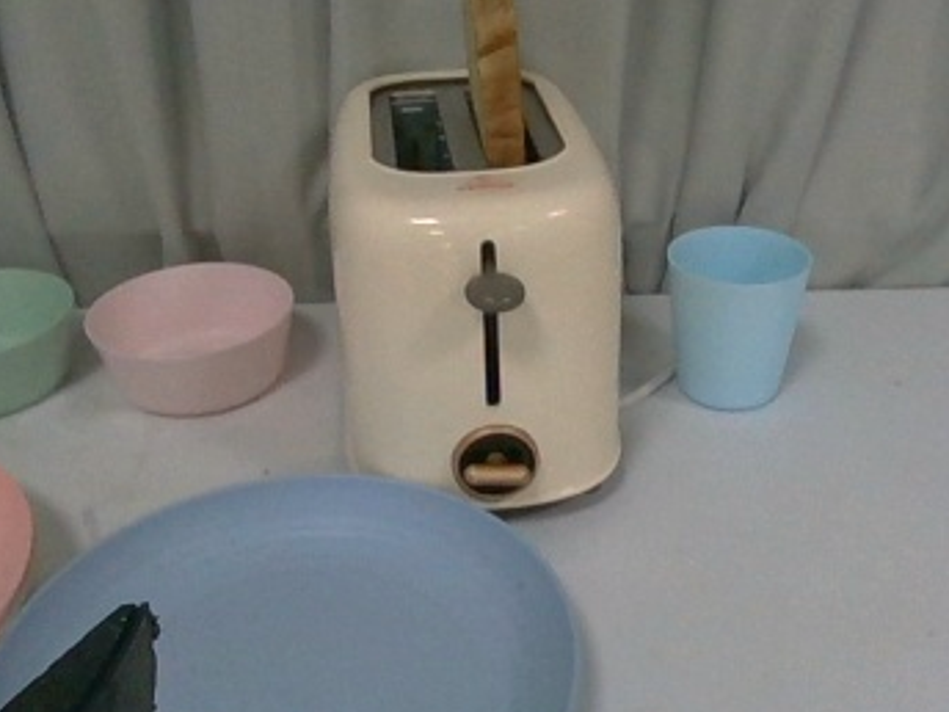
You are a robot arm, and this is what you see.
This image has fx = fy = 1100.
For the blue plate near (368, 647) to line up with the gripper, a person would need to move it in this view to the right.
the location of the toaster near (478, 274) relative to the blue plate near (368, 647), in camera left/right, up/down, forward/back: 4.5 cm right, 15.4 cm up and 0.5 cm forward
